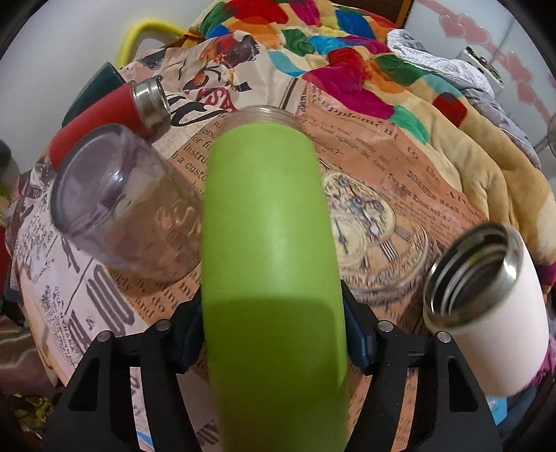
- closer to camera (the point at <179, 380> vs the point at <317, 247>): point at <317, 247>
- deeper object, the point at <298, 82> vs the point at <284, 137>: point at <298, 82>
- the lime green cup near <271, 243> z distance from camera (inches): 3
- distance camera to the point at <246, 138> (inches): 3
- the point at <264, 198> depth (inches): 3
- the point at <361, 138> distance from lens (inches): 10
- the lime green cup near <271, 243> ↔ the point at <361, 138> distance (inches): 10
